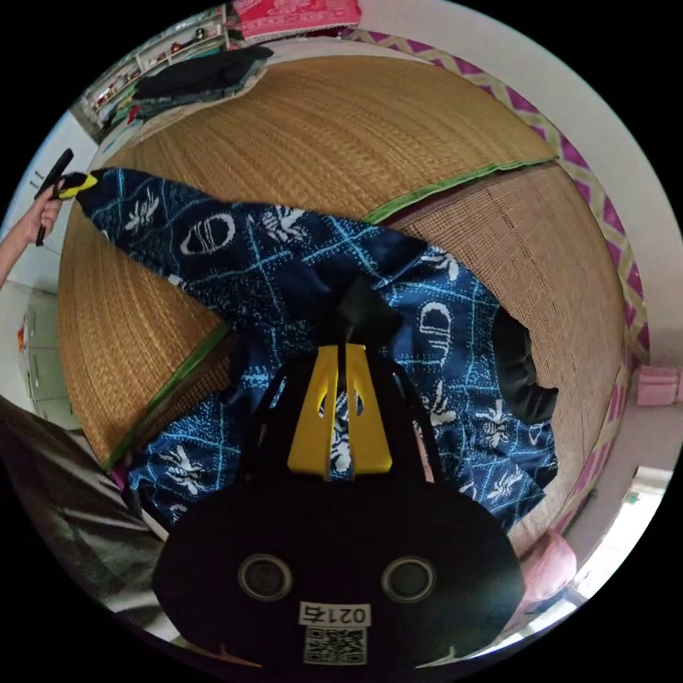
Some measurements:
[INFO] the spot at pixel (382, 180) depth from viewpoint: 17.7 centimeters.
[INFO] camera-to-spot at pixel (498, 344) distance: 18.0 centimeters.
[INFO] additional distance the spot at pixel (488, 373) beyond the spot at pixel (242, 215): 3.0 centimeters.
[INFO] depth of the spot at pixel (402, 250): 17.1 centimeters.
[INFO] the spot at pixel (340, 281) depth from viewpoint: 16.6 centimeters.
